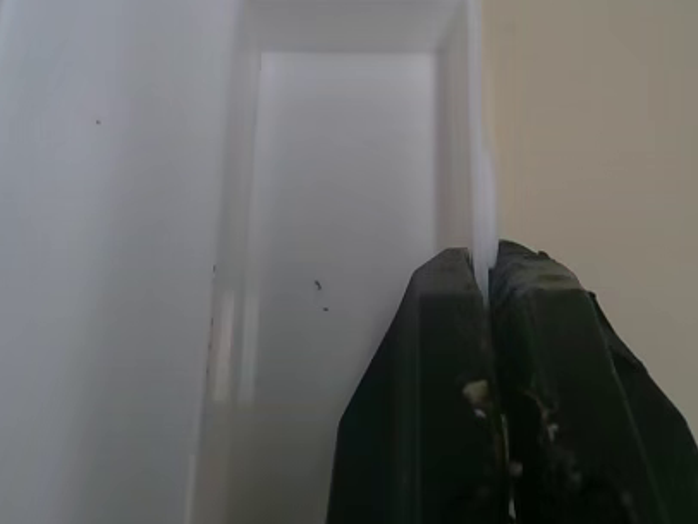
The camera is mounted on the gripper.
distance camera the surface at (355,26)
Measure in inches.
4.5in
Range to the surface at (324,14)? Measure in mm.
115mm
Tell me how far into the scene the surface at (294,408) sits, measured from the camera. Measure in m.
0.099m
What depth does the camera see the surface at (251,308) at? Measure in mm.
104mm
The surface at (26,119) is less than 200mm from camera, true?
Yes
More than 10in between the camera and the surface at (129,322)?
No
